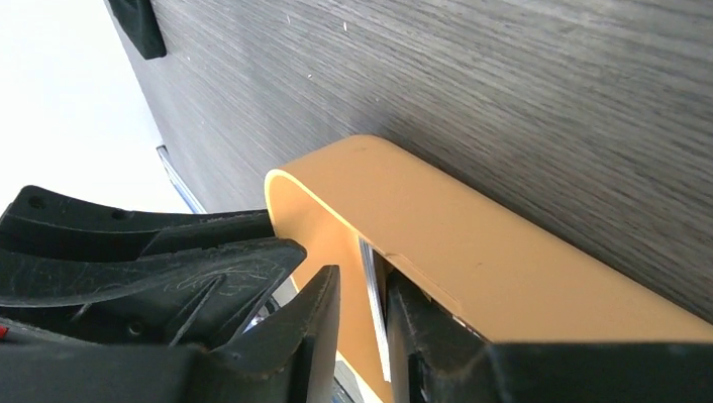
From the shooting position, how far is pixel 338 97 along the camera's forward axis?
0.184m

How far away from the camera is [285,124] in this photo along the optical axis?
0.245 m

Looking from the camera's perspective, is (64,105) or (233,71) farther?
(64,105)

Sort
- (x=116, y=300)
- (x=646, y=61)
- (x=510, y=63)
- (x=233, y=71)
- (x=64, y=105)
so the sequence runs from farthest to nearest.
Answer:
(x=64, y=105) → (x=233, y=71) → (x=116, y=300) → (x=510, y=63) → (x=646, y=61)

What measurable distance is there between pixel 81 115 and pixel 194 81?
410 mm

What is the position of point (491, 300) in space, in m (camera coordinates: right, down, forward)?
(0.030, 0.022, 0.096)

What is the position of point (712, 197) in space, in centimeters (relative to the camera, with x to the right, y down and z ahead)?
(6.9, -0.1, 8.2)

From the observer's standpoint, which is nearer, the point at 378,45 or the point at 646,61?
the point at 646,61

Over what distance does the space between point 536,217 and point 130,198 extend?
80.6cm

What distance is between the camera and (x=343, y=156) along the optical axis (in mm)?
153

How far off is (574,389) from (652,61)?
2.98 inches

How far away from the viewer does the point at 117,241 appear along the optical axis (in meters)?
0.191

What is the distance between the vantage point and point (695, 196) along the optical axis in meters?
0.085

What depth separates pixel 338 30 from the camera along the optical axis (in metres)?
0.162

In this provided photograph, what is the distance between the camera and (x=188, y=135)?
1.627 feet

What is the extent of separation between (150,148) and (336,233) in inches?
26.46

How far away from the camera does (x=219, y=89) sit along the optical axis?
0.318m

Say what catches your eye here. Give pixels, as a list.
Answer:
- card (373,296)
